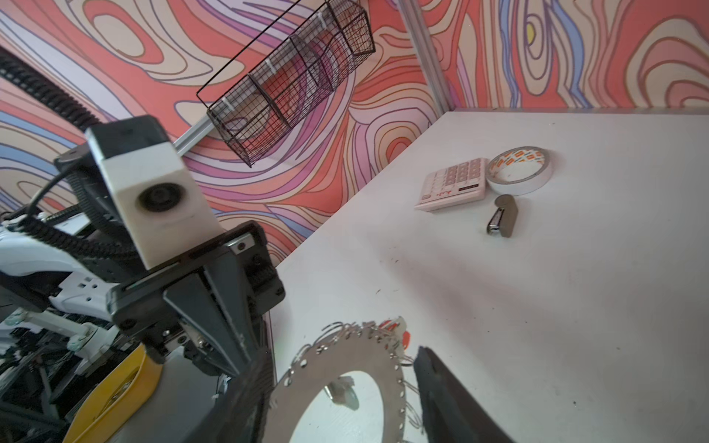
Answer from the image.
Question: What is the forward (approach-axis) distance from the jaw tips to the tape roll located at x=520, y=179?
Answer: 0.312 meters

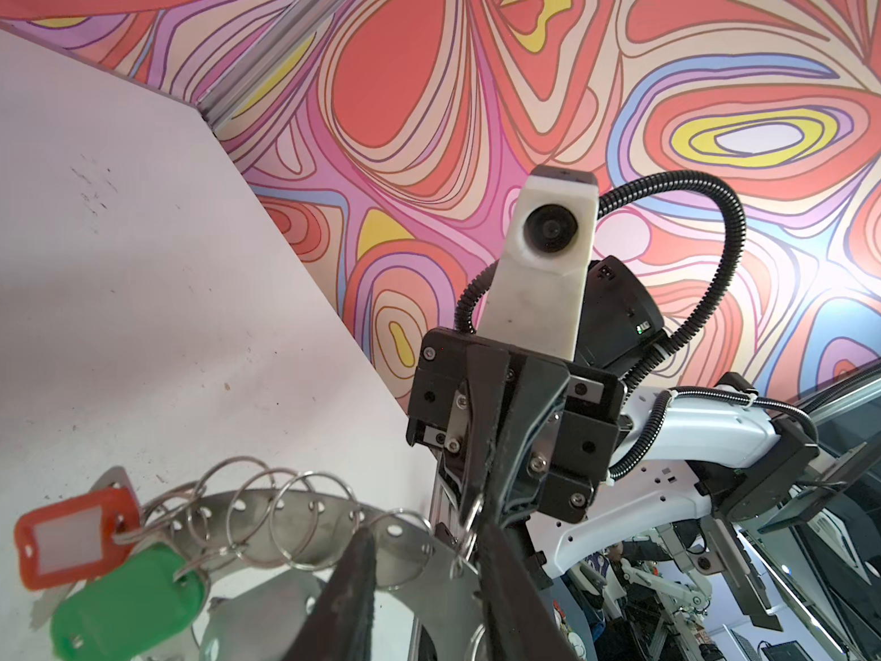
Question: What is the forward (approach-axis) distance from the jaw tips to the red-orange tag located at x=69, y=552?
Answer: 0.011 meters

